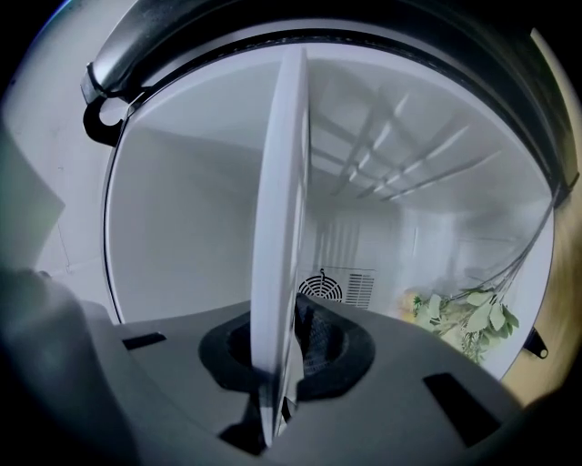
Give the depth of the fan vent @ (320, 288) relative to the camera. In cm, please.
around 20 centimetres
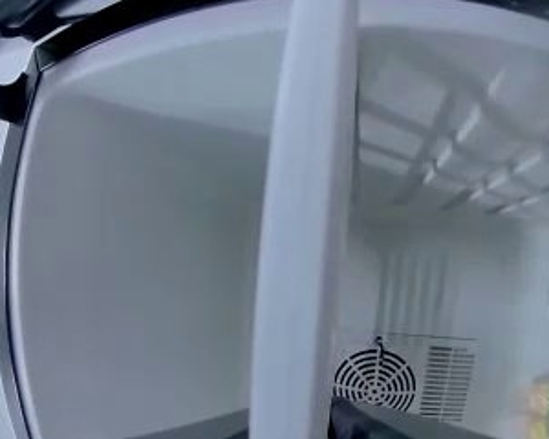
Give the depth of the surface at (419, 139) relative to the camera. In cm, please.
around 12 centimetres
